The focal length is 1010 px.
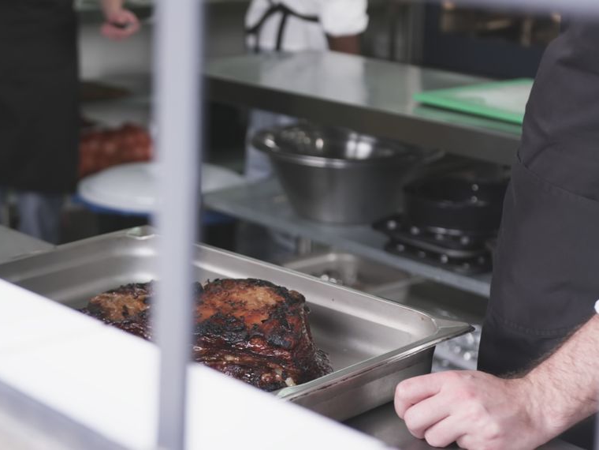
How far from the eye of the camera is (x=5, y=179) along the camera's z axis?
313cm

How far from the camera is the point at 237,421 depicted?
0.78 m

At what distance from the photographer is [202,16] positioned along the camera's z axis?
1.94ft

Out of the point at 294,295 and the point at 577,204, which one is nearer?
the point at 294,295

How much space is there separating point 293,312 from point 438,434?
9.8 inches

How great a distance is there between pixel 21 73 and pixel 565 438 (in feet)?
6.99

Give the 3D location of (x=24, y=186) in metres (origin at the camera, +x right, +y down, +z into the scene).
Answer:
(-0.87, -0.12, 3.14)

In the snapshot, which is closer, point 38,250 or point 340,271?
point 38,250

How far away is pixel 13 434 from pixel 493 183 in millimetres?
1853

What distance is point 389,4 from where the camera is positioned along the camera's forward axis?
611 cm

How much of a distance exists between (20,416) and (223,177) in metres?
2.40

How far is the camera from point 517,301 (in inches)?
60.4

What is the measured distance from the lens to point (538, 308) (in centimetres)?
152

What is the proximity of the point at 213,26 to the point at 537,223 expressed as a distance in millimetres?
4028

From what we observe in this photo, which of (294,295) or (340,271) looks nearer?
(294,295)

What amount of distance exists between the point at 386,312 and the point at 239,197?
1.74 metres

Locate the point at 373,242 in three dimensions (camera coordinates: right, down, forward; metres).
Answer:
(0.18, 0.04, 2.54)

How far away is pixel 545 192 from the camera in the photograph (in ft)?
4.90

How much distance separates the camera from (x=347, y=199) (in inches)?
103

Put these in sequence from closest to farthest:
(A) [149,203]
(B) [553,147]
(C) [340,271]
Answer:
(B) [553,147]
(C) [340,271]
(A) [149,203]

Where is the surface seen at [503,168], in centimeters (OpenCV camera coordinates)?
(66, -18, 330)

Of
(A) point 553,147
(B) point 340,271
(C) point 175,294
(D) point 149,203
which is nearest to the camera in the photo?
(C) point 175,294

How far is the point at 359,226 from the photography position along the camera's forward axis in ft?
8.74
